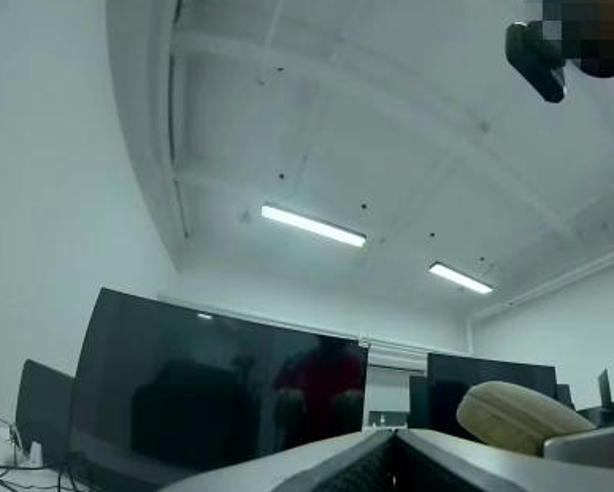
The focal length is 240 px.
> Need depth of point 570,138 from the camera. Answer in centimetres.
150.7 centimetres
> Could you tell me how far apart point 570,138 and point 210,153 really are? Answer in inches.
159.4 inches
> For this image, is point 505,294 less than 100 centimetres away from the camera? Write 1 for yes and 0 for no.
0
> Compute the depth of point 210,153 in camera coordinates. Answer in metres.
3.106 metres
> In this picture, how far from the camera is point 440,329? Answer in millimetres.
3693 millimetres
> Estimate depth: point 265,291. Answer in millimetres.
3666 millimetres
